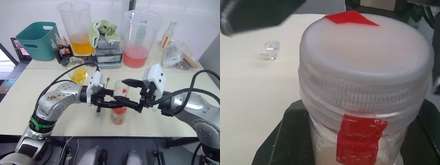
**Pixel column 364, row 137 — depth?
A: 5.6 centimeters B: 11.7 centimeters C: 1.3 centimeters D: 2.7 centimeters**
A: 5.6 centimeters

**So how far away from us is pixel column 324, row 149 in this picture?
A: 3.9 centimeters B: 6.7 centimeters C: 2.3 centimeters D: 1.3 centimeters**
B: 6.7 centimeters

**Depth to pixel column 304, row 117, please.
A: 6.8 centimeters B: 4.0 centimeters C: 11.5 centimeters D: 2.4 centimeters**
A: 6.8 centimeters

**Estimate depth: pixel column 312, row 35.
A: 27.0 centimeters B: 6.2 centimeters C: 56.4 centimeters D: 12.9 centimeters**
B: 6.2 centimeters

**camera to pixel column 412, row 108 distance pls
A: 10.5 centimeters B: 5.7 centimeters**
B: 5.7 centimeters

